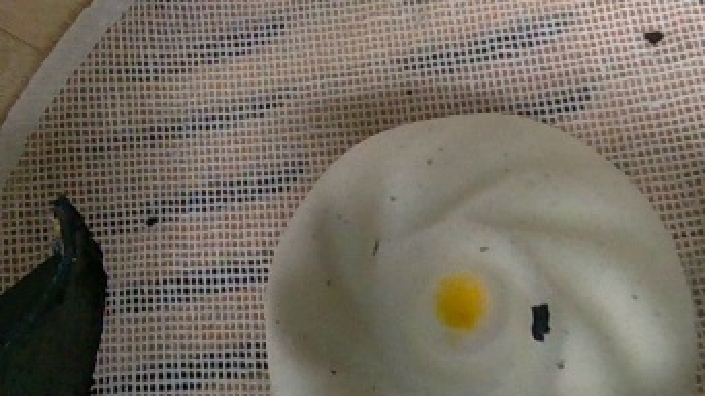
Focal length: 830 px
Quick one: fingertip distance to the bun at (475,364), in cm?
1.3 cm.

